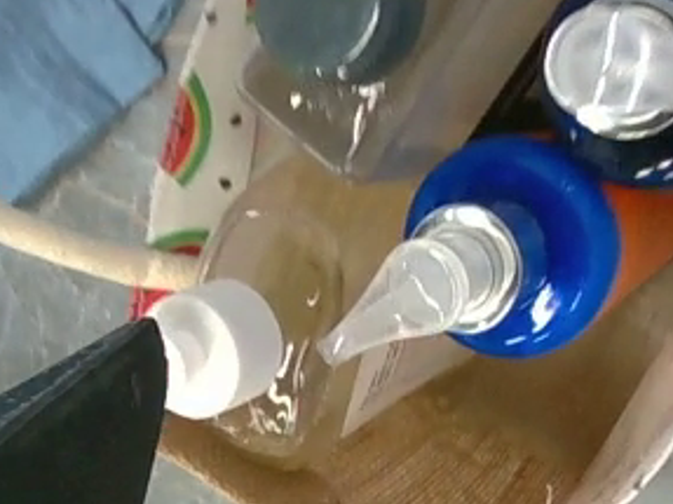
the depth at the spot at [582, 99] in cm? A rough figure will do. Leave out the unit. 16
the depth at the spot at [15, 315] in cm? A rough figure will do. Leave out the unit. 52
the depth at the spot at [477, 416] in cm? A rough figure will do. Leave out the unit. 37
